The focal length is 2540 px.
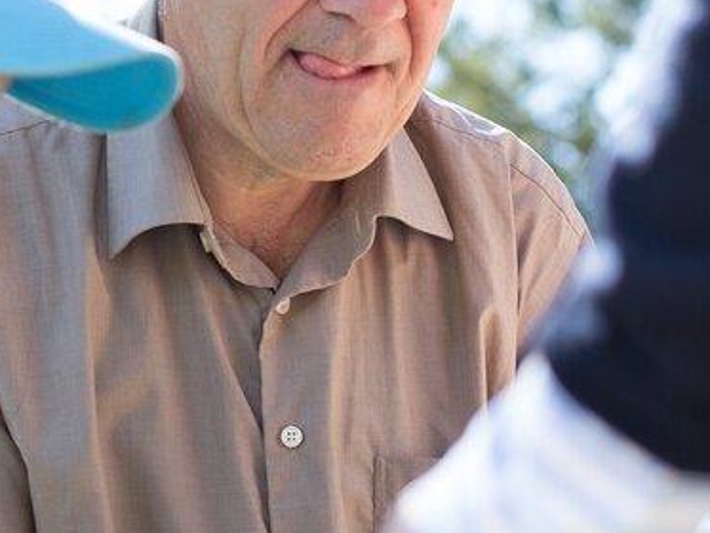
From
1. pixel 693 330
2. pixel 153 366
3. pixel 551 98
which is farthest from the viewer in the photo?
pixel 551 98

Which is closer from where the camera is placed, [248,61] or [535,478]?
[535,478]

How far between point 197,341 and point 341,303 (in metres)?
0.19

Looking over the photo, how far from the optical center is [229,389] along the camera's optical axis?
9.87ft

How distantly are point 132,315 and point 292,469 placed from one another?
262mm

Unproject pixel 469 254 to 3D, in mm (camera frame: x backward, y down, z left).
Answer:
(-3223, -16, -145)

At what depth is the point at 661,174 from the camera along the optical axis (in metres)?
1.15

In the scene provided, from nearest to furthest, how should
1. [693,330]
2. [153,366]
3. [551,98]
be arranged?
[693,330]
[153,366]
[551,98]

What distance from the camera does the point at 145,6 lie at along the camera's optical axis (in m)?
3.28

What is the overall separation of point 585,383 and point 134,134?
1963 millimetres

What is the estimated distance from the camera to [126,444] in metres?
2.94

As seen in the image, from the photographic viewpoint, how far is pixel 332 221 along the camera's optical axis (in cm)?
315

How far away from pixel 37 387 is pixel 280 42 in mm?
502

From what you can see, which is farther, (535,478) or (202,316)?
(202,316)

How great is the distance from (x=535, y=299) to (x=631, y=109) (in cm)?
209

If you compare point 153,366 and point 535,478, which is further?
point 153,366

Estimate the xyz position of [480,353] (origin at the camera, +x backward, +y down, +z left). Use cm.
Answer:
(-315, 11, -16)

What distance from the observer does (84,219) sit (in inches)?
119

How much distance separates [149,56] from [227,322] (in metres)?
1.01

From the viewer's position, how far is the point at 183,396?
2999mm

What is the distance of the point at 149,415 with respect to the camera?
9.70 ft

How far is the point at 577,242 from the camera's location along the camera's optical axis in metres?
3.42

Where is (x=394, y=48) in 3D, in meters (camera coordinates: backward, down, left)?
(-2.99, -0.26, -0.05)
